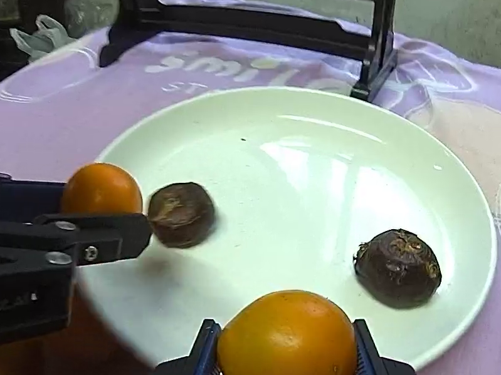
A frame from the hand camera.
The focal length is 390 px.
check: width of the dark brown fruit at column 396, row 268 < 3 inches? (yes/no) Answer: yes
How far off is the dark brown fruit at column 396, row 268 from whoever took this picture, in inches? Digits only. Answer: 7.4
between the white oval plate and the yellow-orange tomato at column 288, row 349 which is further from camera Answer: white oval plate
